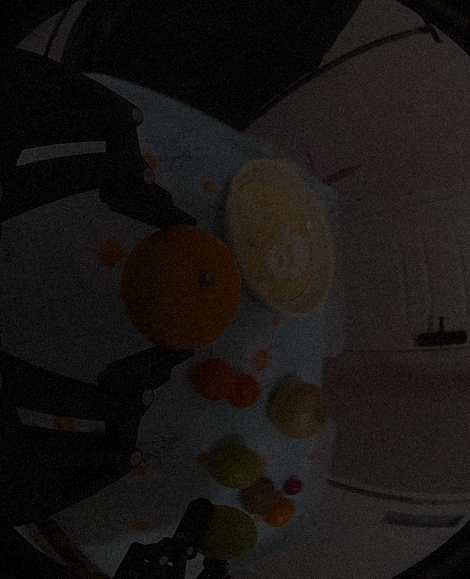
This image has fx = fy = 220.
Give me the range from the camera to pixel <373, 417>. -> 0.599 m
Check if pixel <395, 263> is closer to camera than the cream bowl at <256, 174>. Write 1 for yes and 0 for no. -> 0
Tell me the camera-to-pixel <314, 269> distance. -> 0.316 m
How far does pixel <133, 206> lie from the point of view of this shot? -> 0.076 m
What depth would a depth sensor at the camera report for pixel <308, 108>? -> 0.509 m
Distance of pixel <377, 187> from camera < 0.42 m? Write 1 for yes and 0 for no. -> 0
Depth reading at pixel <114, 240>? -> 0.158 m
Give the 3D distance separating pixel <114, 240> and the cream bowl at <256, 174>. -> 0.175 m
